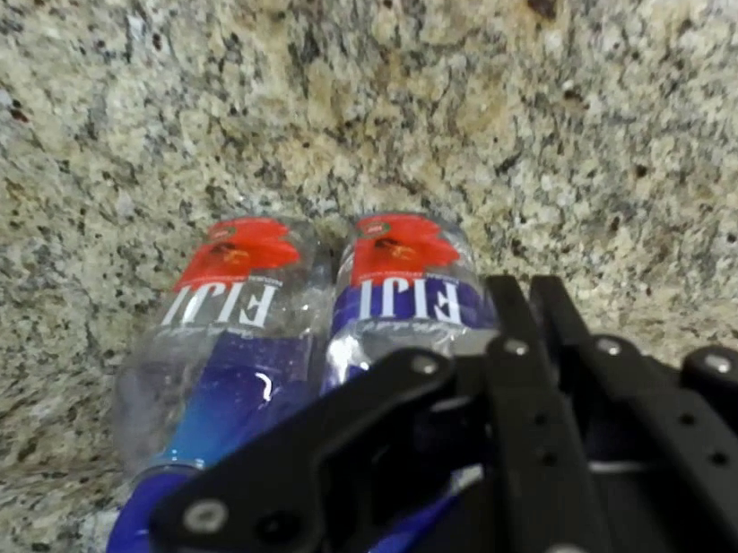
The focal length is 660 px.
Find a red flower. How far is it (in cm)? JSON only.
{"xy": [401, 246], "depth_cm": 27.5}
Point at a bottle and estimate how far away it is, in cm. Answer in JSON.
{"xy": [217, 376], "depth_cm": 19.4}
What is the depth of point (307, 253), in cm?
29.7
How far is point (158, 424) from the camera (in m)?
0.18
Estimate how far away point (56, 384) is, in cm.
36.3
